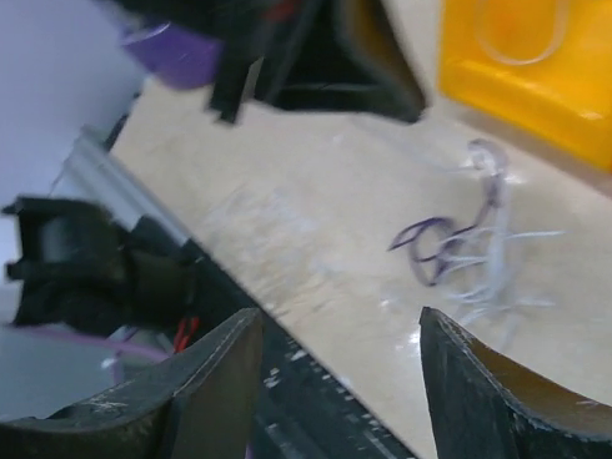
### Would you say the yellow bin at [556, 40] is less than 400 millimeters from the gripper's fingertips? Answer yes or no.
yes

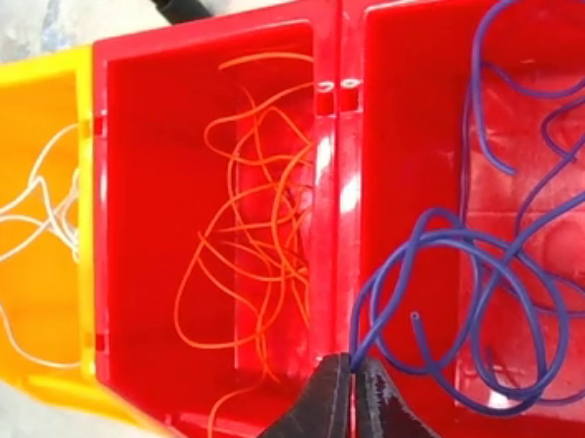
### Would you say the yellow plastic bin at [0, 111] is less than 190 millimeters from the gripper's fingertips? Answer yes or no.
no

